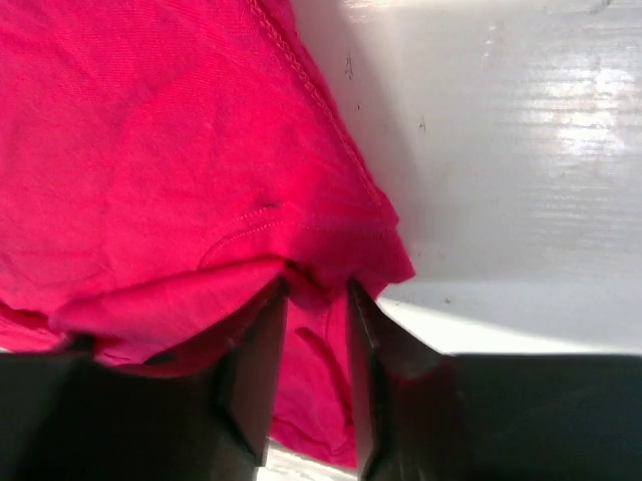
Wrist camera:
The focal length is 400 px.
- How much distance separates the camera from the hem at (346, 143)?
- Roughly 10.5 centimeters.
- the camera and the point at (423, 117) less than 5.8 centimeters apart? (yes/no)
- No.
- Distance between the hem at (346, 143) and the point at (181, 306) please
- Roughly 12.7 centimeters.
